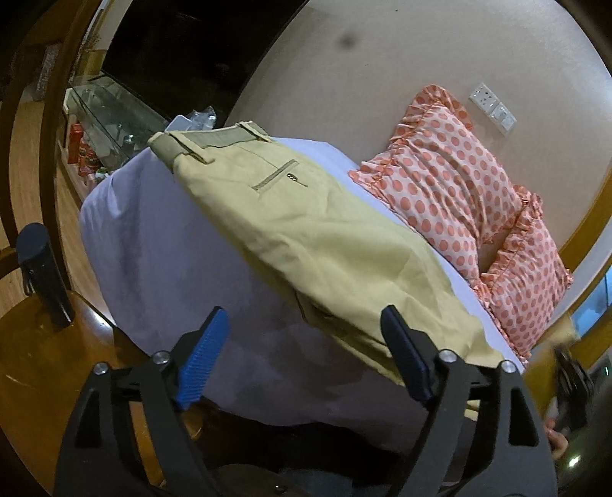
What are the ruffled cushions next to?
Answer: The ruffled cushions are next to the wall with the white electrical outlets.
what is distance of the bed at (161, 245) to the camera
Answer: 197 mm.
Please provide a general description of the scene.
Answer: The photo shows a tilted view of a room in which a pair of khaki trousers is spread out on a surface covered with a pale cloth. Two patterned pillows rest near a plain wall, and a large dark screen is visible at the top. Dark gripper fingers appear in the foreground, and part of a wooden chair is visible on the left.
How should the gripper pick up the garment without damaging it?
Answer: Pinch the fabric gently and lift slowly.
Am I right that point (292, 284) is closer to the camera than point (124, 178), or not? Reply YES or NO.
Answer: YES.
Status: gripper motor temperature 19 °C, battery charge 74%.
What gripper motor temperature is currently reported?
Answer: 19 °C
